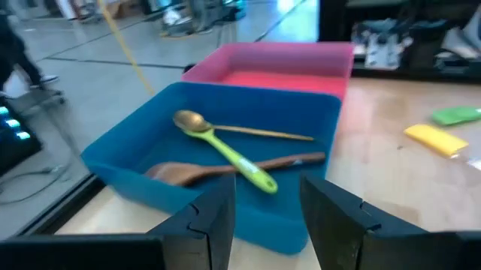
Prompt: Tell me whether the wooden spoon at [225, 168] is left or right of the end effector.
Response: That's left.

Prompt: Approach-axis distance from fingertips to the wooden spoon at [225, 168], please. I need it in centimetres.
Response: That'd be 16 centimeters.

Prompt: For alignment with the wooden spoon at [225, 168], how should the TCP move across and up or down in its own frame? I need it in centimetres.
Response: Shift 3 centimeters to the left and 8 centimeters down.

